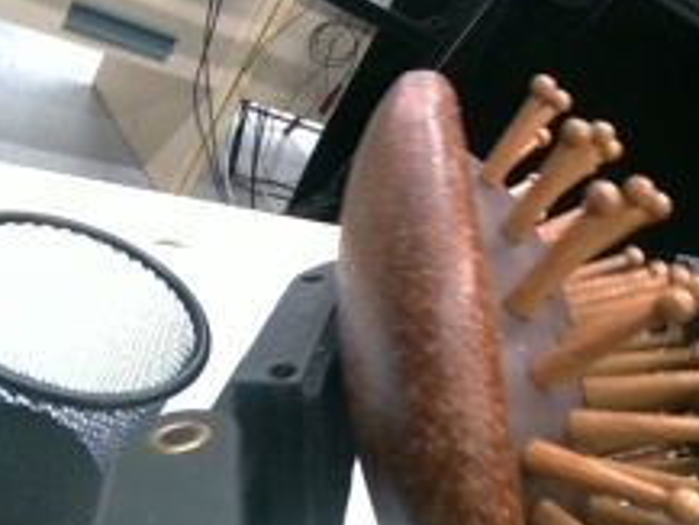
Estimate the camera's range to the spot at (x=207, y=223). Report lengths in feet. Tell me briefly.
Roughly 1.8 feet.
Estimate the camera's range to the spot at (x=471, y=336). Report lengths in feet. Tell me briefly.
Roughly 0.2 feet.
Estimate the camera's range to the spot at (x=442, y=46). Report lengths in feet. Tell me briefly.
Roughly 4.7 feet.
